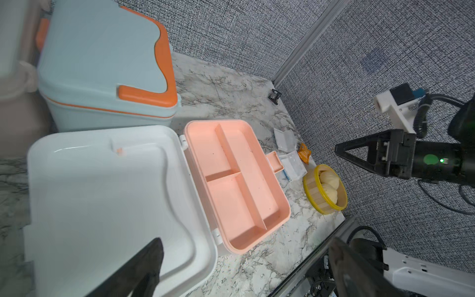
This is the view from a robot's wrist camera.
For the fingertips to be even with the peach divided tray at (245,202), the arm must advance 16 centimetres.
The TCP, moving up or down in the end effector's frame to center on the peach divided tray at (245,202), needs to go 12 centimetres down.
